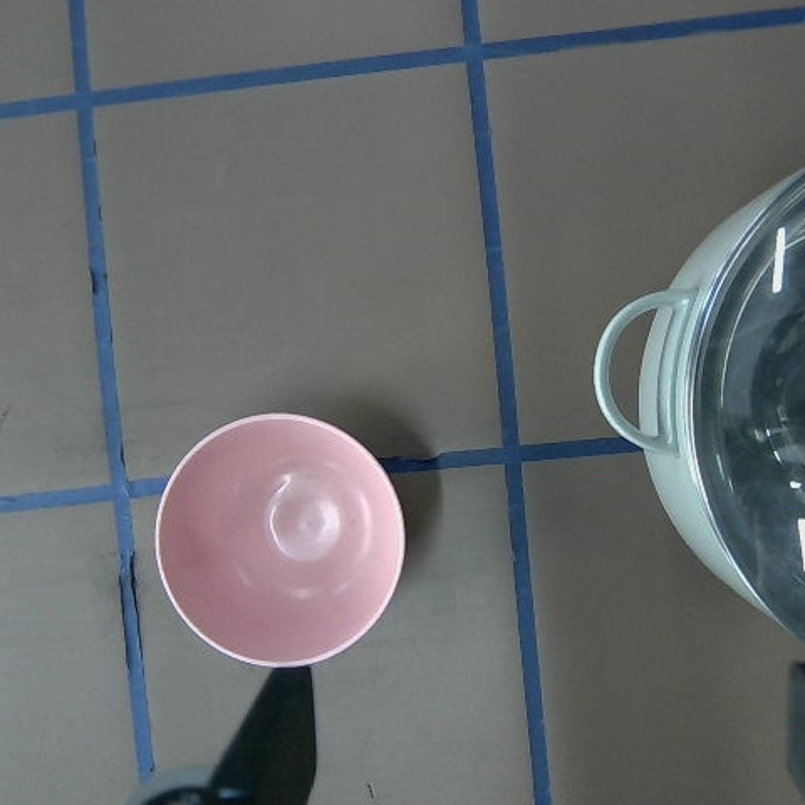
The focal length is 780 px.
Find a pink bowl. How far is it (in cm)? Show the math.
Pixel: (277, 515)
Endpoints: (156, 540), (403, 540)
Apparent size = 403 − 156 = 247 px
Physical size ≈ 13.3 cm
Distance from the camera = focal length × physical size / apparent size = 780 × 13.3 / 247 = 42.0 cm
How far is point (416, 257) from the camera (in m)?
0.461
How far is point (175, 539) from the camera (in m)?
0.425
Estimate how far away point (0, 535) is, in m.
0.479
